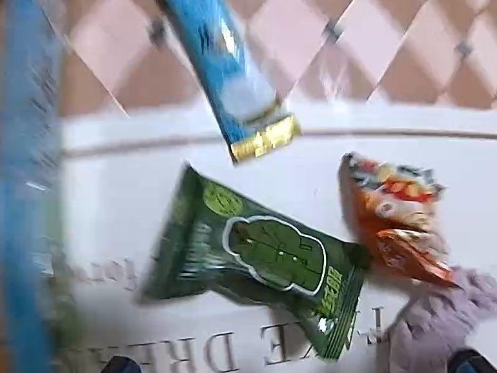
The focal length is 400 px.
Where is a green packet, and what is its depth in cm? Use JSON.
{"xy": [227, 245], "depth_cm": 18.7}
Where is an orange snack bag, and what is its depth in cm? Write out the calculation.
Location: (395, 199)
Opposite edges: (391, 163), (404, 276)
Apparent size = sqrt((404 - 391)^2 + (276 - 163)^2) = 114 px
Actual size ≈ 6.6 cm
Distance from the camera = focal length * actual size / apparent size = 400 * 6.6 / 114 = 23.2 cm
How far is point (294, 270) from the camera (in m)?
0.192
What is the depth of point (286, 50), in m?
0.215
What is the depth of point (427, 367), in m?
0.246
